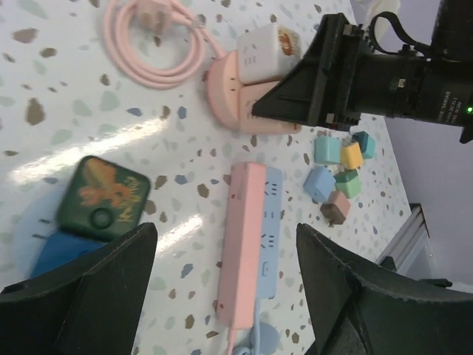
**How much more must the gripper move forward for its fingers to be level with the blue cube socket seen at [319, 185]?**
217 mm

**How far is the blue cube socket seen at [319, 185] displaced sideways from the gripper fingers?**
right: 134 mm

